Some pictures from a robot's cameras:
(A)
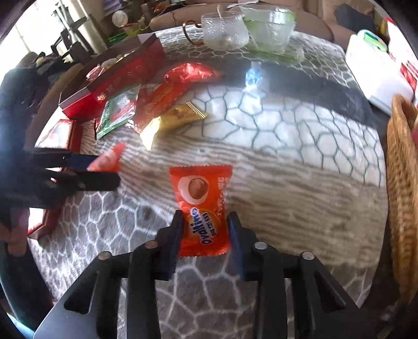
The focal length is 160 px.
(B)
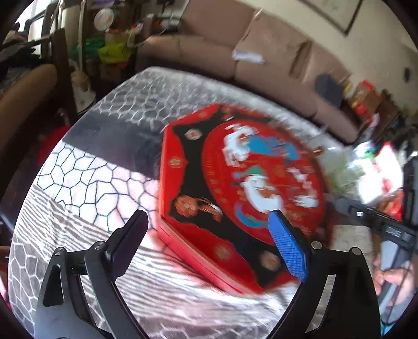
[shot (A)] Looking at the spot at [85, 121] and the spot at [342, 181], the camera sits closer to the spot at [342, 181].
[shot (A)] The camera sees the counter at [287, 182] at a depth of 0.13 m.
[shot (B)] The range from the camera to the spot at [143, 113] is 0.30 m.
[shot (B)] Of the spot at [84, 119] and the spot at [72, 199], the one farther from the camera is the spot at [84, 119].
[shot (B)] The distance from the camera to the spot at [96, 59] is 0.83 m.
